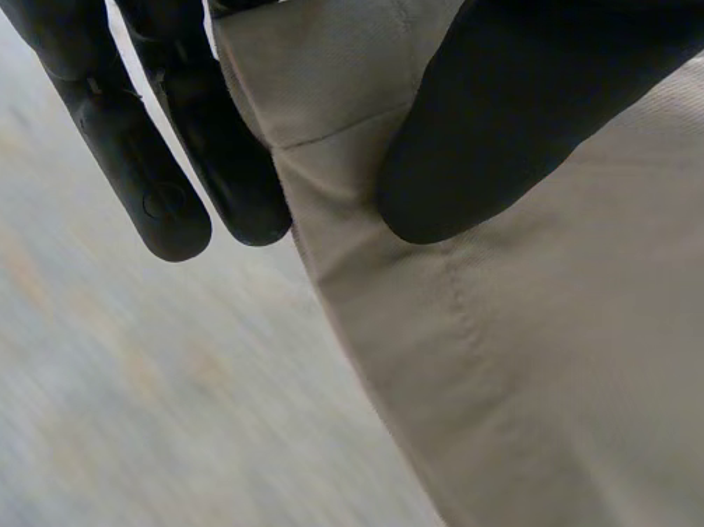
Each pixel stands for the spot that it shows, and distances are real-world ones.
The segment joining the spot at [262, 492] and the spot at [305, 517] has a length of 1.8 inches.
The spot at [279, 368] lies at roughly 20.2 inches from the camera.
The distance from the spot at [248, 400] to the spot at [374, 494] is 5.6 inches.
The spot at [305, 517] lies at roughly 19.3 inches from the camera.
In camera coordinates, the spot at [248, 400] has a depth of 19.8 inches.
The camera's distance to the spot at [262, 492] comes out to 19.2 inches.
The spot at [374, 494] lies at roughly 19.9 inches from the camera.
